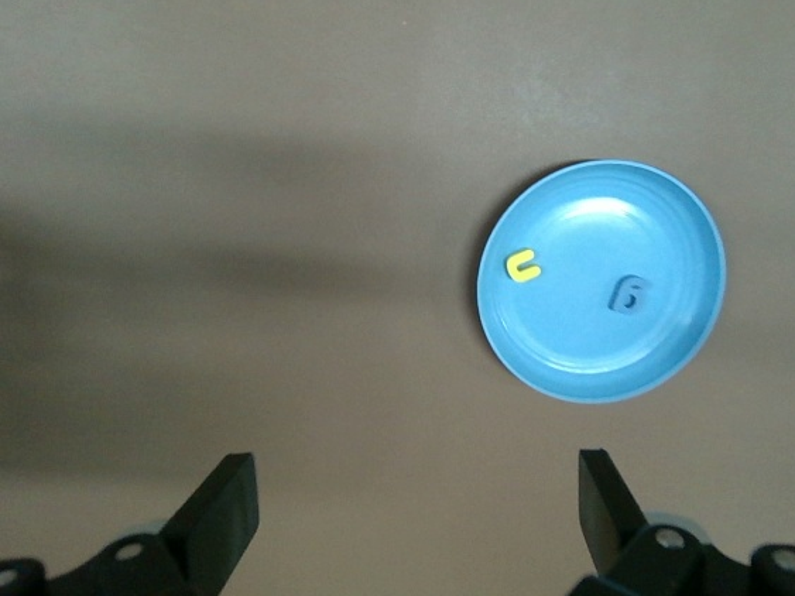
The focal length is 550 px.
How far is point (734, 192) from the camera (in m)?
0.438
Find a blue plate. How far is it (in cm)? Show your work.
Position in the image: (600, 278)
Endpoints: (512, 371), (690, 192)
Size in the image = √((690 - 512)² + (371 - 192)²) = 252 px
Physical size ≈ 19.5 cm
Depth = focal length · physical size / size in the image = 550 · 19.5 / 252 = 42.6 cm
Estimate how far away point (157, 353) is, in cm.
43.8
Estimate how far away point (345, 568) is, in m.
0.499
